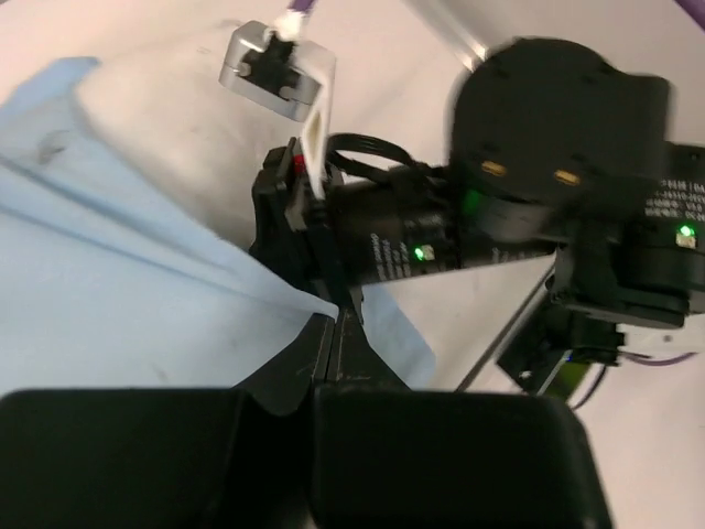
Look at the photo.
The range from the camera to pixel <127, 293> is 10.9 inches.
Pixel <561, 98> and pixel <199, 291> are 8.8 inches apart.
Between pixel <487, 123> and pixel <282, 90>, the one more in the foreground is pixel <487, 123>.
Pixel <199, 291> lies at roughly 10.7 inches from the camera.
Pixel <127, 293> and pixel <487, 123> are 9.4 inches apart.
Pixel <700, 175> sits 7.5 inches from the camera.
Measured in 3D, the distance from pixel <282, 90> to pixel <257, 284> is 4.4 inches.
